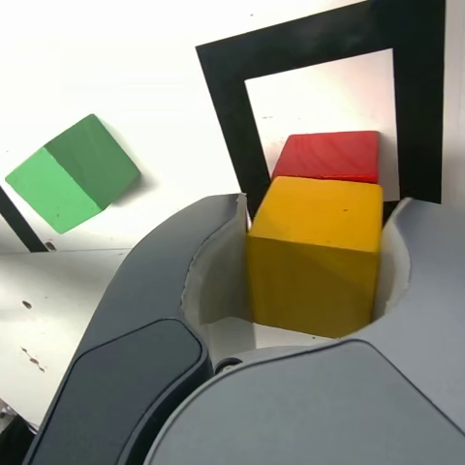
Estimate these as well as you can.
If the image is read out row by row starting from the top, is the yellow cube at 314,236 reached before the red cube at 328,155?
no
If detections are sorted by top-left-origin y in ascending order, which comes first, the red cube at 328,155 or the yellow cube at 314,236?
the red cube
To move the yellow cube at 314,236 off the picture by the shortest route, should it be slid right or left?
right
